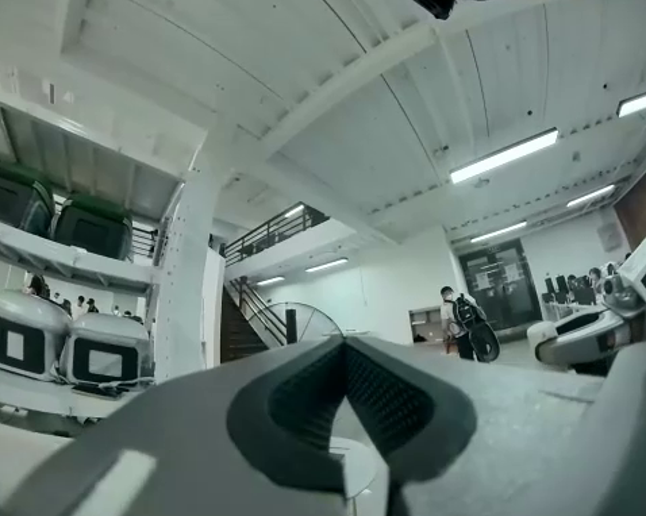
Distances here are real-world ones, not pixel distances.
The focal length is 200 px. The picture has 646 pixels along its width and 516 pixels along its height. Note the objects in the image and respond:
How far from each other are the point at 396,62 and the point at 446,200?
2413 millimetres

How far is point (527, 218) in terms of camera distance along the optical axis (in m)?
3.00

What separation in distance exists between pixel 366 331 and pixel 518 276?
13.893 ft

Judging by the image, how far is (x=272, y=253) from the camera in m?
4.52

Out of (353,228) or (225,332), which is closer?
(353,228)

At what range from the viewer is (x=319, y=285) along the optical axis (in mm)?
4781

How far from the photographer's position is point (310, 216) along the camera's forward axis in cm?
427.1

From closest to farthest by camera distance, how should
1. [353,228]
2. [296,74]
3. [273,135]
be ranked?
[296,74] < [273,135] < [353,228]

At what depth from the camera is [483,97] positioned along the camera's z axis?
44.03 inches

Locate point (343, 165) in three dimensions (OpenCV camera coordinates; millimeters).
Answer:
(219, -1002, 2049)

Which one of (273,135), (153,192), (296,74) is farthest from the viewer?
(273,135)

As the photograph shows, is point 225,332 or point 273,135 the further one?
point 225,332

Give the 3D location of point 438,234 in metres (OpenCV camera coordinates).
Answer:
(2.166, -0.414, 3.452)

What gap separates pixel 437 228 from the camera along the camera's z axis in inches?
137.21

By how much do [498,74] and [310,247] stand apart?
3.54 m

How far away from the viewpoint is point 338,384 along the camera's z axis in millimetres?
98

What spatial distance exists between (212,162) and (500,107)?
2.51 meters

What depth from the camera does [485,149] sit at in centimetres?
167.3

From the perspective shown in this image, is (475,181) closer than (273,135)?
No

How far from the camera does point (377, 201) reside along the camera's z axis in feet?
9.05

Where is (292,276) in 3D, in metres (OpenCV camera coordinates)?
(-0.796, 0.484, 5.332)

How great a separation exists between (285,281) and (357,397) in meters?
5.47

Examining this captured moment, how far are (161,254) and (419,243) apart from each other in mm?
3829
